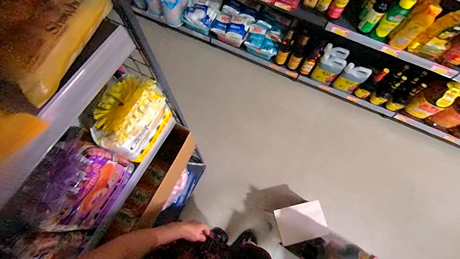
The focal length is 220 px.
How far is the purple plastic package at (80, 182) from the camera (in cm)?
44.1
